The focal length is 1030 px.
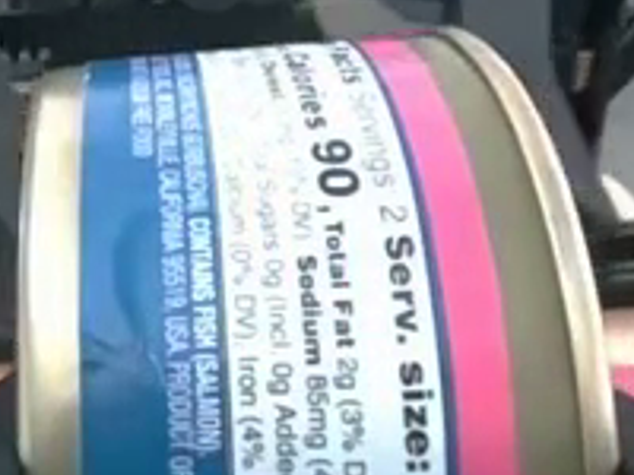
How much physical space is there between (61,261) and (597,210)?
0.13 meters

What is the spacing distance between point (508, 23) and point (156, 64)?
0.12m

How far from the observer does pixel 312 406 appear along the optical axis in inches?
3.00

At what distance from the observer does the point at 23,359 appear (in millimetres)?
77

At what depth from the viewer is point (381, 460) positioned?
7.6 cm

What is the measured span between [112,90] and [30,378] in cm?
2.8

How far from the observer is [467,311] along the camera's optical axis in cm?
8.1

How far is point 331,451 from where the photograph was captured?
0.08 meters

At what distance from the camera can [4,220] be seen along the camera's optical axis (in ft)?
0.47

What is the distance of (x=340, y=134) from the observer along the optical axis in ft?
0.29

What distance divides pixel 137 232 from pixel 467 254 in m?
0.03

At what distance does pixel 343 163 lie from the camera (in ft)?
0.28

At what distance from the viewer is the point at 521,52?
199 mm

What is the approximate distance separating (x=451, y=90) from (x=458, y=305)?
22mm

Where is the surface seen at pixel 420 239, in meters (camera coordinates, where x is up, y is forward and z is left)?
(0.000, 0.083, -0.008)

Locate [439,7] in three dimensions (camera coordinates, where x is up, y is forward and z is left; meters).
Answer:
(0.047, 0.211, -0.024)

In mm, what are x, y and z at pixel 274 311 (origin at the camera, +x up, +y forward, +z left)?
(-6, 78, 3)

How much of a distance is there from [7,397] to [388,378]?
33 millimetres
